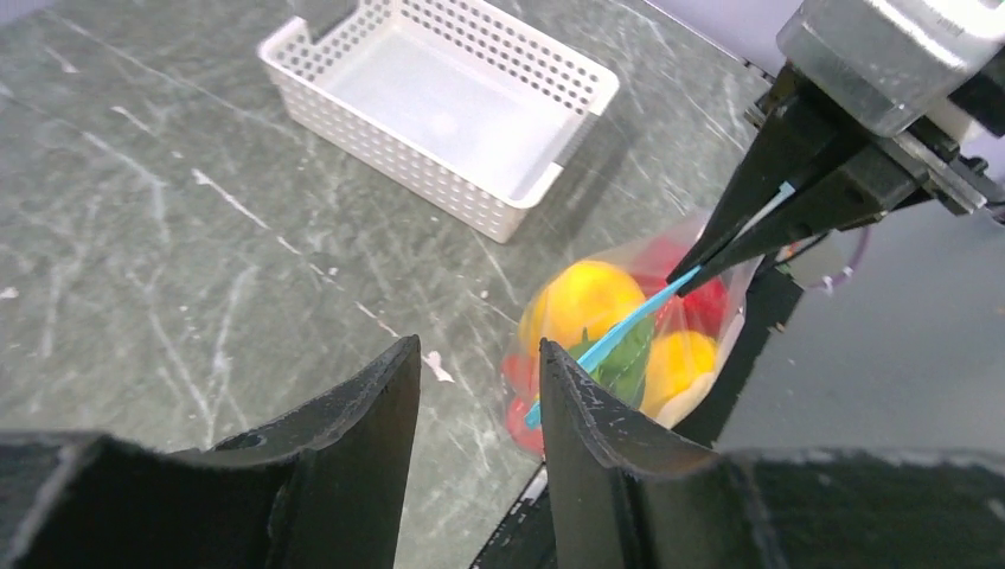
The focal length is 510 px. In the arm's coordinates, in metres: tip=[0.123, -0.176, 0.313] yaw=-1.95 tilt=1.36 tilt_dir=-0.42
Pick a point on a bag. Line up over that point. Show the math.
Bag: at (674, 364)
Where the gripper would land: (427, 476)
Offset right in the picture ≈ 0.143 m
Offset up in the picture ≈ 0.052 m
Picture right, in the arm's axes = (cos(yaw), sin(yaw)) = (cos(-1.95), sin(-1.95)) = (-0.370, -0.929)
Picture up, in the arm's axes = (-sin(yaw), cos(yaw)) = (0.929, -0.370)
Move = offset right × picture right + offset up × picture up = 0.143 × (-0.370, -0.929) + 0.052 × (0.929, -0.370) = (-0.005, -0.152) m
Target = tip + move = (0.123, -0.176) + (-0.005, -0.152) = (0.118, -0.328) m
Length of the move = √((-0.005)² + (-0.152)²) = 0.152 m
Lined up already (within 0.02 m)? 0.152 ≥ 0.02, so no
